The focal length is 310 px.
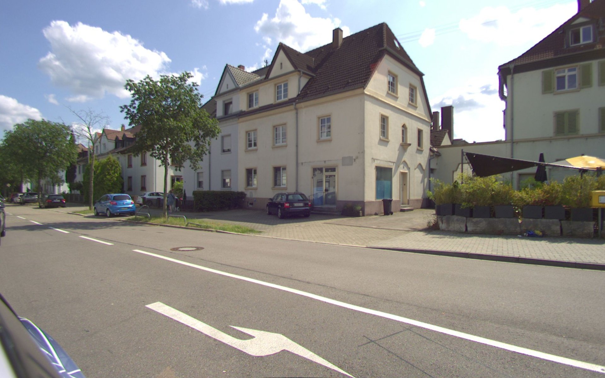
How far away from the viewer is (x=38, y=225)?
584 inches

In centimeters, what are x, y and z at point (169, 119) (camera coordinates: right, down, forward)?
(-725, -373, 1774)

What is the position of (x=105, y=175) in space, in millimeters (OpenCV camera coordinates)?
(-21585, -1352, 35281)

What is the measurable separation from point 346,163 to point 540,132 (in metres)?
15.1

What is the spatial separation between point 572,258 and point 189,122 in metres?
15.1

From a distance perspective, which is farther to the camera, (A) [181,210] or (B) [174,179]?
(B) [174,179]

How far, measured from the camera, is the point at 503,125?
27.8 m

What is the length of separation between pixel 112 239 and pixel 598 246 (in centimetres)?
1396

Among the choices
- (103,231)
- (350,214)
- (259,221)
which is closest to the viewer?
(103,231)

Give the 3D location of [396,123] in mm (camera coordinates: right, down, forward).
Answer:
(6627, -4216, 21123)

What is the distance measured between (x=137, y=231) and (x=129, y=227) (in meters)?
1.72

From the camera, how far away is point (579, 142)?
2119 centimetres

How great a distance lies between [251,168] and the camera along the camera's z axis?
2480 centimetres

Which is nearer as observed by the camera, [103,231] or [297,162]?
[103,231]

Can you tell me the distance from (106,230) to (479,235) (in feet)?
47.5

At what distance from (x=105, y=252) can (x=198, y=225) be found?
6416 millimetres

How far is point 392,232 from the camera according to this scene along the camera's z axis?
39.5 ft

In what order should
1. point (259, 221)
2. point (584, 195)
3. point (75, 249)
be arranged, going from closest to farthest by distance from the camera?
point (75, 249) < point (584, 195) < point (259, 221)

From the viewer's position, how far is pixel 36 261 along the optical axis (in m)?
6.86

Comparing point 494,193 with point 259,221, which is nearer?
point 494,193

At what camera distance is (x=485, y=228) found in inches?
428

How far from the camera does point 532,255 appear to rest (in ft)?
23.8

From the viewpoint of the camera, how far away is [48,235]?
11.6 m
